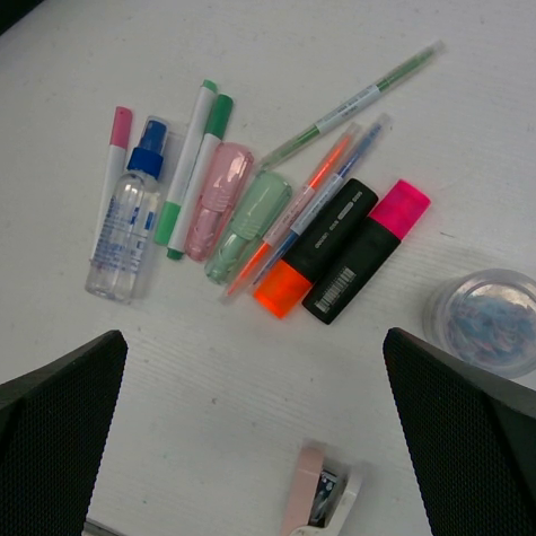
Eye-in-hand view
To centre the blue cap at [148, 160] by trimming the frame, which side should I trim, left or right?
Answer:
right
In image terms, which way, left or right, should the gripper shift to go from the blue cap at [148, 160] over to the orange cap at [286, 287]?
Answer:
right
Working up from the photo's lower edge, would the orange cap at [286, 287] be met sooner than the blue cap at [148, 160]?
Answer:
yes
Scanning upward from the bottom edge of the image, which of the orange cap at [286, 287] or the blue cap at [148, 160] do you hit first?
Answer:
the orange cap
